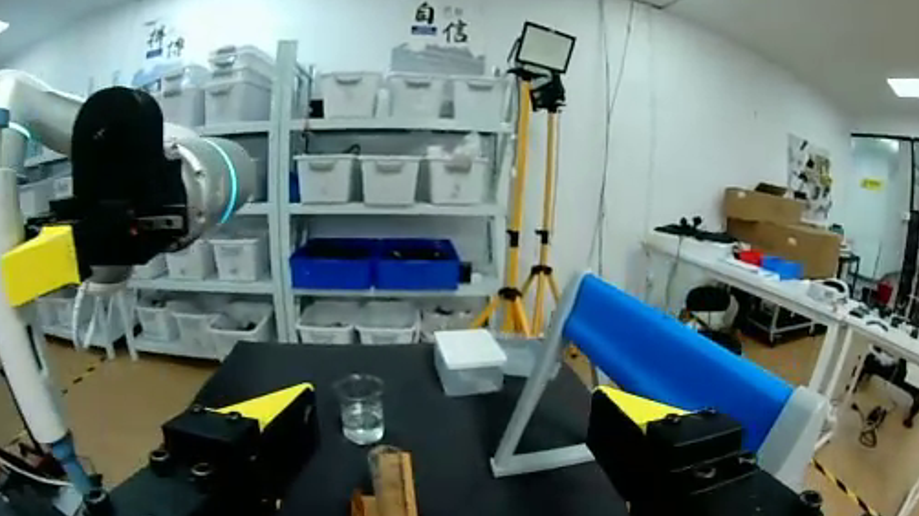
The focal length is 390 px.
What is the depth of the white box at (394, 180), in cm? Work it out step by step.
True span ≈ 24.7 cm
Opposite edges: (363, 180), (416, 180)
Span in the image = 416 − 363 = 53 px
Distance = focal length × true span ÷ span in the image = 390 × 24.7 ÷ 53 = 181.8 cm
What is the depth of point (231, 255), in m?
1.786
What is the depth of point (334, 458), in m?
0.445
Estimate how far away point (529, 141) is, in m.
2.397
